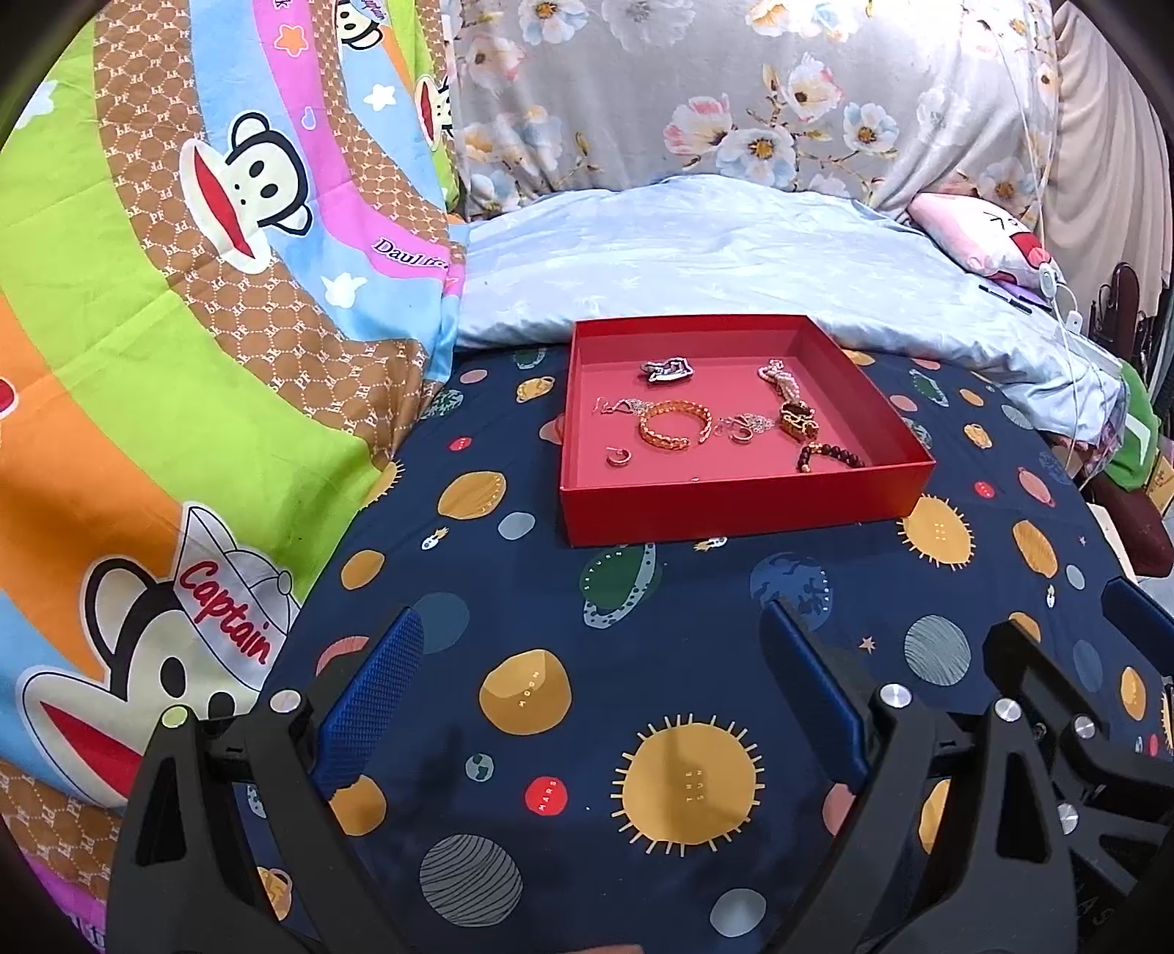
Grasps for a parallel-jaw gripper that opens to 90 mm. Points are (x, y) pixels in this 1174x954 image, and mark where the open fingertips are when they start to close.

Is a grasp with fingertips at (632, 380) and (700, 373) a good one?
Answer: Yes

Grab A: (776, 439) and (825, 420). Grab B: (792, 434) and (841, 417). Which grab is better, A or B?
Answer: A

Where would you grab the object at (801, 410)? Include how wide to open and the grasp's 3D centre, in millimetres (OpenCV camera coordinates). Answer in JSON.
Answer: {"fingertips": [[779, 409], [820, 442]], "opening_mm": 51, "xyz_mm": [172, -42, 339]}

